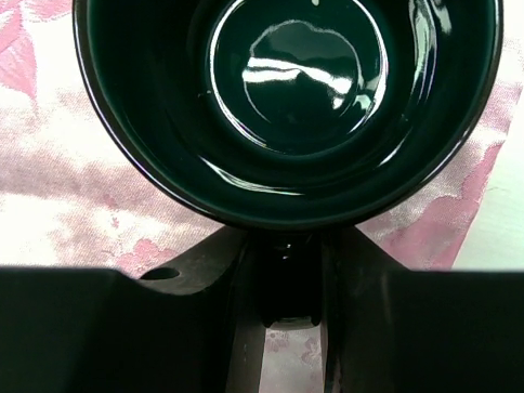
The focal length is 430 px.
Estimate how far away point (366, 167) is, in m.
0.109
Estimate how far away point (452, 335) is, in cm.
3.1
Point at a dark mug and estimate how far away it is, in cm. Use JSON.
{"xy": [288, 43], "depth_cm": 12.9}
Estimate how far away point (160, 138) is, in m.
0.097
